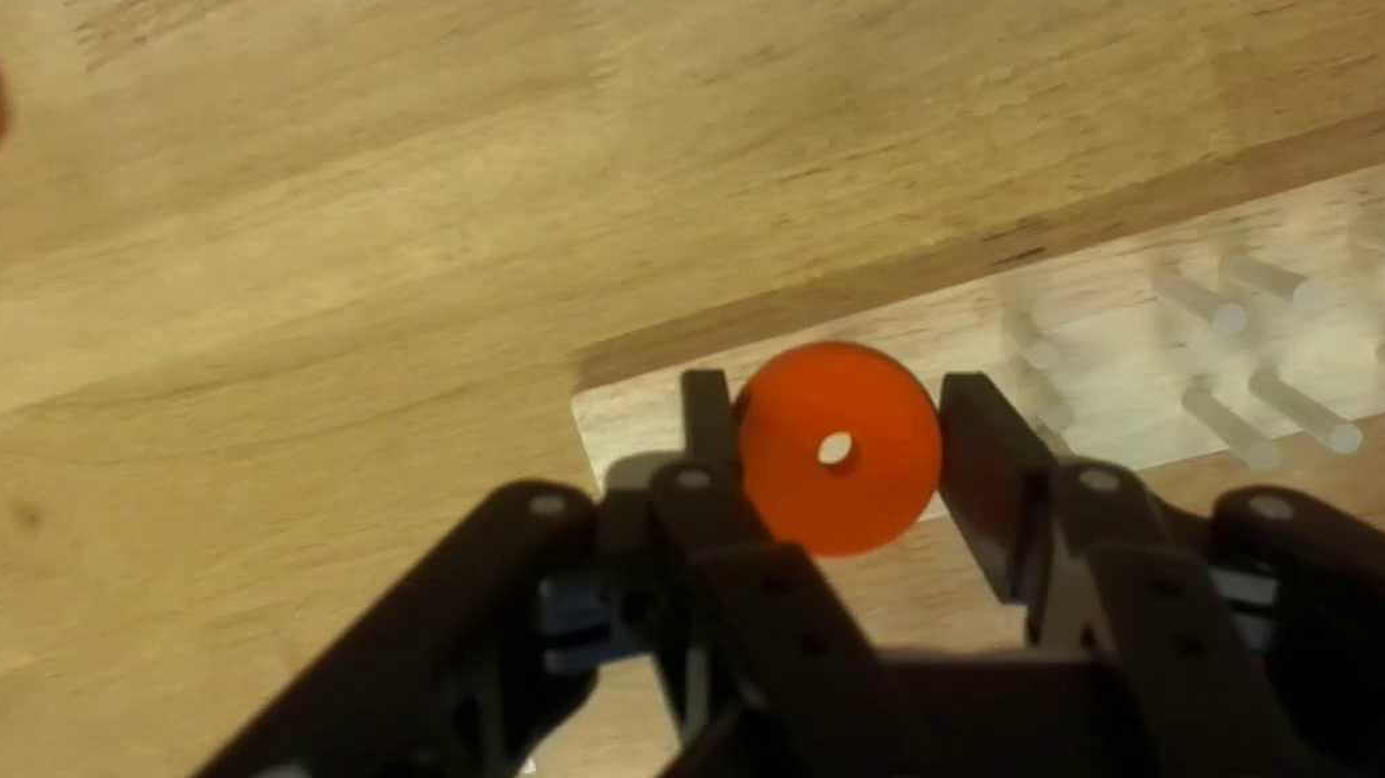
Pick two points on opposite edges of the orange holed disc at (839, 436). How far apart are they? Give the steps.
Actual size: about 3.6 cm
Opposite edges: (836, 341), (843, 555)
Size in pixels = sqrt((843 - 836)^2 + (555 - 341)^2) = 214 px
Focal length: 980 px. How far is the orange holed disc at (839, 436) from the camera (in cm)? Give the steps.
Distance from the camera = focal length * actual size / size in pixels = 980 * 3.6 / 214 = 16.5 cm
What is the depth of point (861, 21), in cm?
22.7
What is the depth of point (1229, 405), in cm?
22.2
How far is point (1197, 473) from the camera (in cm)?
23.7
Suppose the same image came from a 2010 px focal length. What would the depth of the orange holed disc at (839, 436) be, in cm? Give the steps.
Distance from the camera = focal length * actual size / size in pixels = 2010 * 3.6 / 214 = 33.8 cm
